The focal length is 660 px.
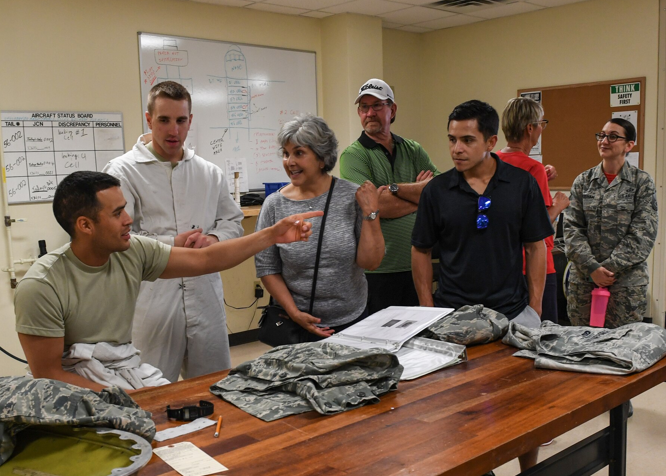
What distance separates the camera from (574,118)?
18.2ft

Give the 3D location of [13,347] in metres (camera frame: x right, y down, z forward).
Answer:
(-2.09, 0.72, 4.30)

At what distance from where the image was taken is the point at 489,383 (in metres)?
1.71

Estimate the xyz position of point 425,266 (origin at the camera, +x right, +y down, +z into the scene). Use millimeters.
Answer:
(356, 110, 2535)

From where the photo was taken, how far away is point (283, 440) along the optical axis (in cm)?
137

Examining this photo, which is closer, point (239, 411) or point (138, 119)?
point (239, 411)

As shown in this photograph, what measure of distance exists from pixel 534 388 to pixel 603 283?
238 cm

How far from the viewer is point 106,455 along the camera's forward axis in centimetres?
121

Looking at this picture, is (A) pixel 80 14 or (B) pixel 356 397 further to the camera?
(A) pixel 80 14

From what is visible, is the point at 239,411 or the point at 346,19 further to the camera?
the point at 346,19

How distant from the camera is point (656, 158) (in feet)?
16.8

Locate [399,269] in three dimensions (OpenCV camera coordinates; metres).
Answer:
(0.29, 0.14, 2.86)

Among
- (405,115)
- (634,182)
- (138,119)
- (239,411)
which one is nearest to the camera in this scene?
(239,411)

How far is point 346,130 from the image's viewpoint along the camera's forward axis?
18.4ft

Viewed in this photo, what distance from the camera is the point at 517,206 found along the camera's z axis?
7.79 ft

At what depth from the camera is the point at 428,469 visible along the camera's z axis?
48.5 inches

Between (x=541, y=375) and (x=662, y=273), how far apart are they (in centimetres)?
407

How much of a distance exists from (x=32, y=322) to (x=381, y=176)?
1643mm

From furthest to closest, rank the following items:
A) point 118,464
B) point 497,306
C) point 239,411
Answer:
point 497,306 → point 239,411 → point 118,464

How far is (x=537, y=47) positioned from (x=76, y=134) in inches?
153

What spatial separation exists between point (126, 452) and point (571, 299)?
3.34 m

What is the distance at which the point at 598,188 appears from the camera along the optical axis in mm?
3850

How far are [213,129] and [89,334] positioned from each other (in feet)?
11.2
